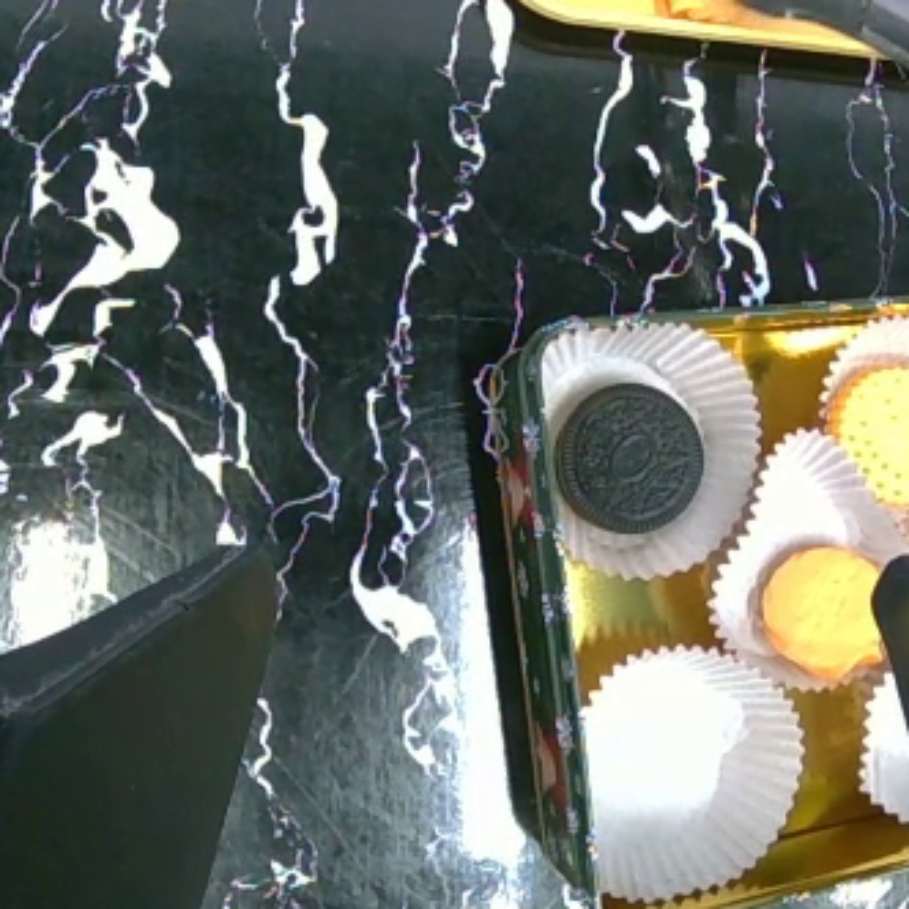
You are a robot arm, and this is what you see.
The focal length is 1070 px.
(1) If you walked around to the far side and faced the camera, would the black cookie at (628, 455) be on your left or right relative to the orange cookie at (817, 614)?
Solution: right
(2) To set a cup down as far from the black cookie at (628, 455) as possible, which side of the image should it go on, right or left?
Solution: left
(3) For someone standing behind the camera and looking the same way, is the orange cookie at (817, 614) to their left or right?
Solution: right
